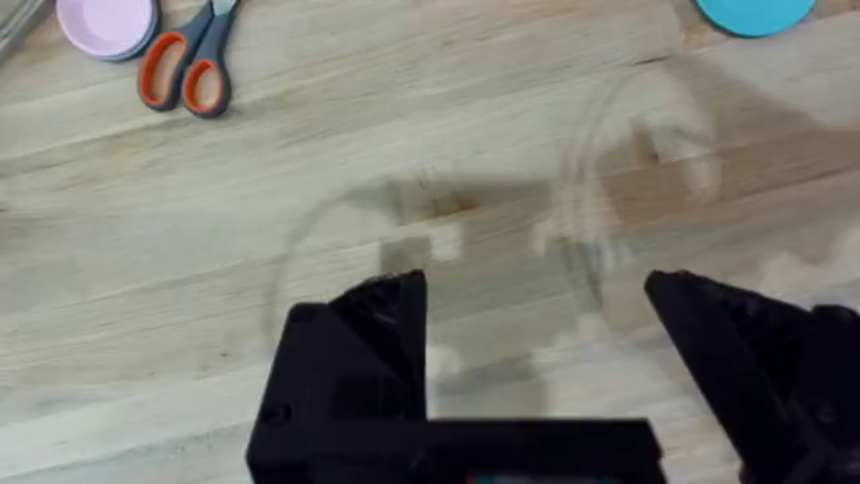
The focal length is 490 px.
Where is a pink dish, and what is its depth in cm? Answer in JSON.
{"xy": [106, 20], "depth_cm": 42.2}
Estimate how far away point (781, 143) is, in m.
0.43
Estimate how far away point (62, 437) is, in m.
0.44
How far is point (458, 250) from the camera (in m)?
0.43
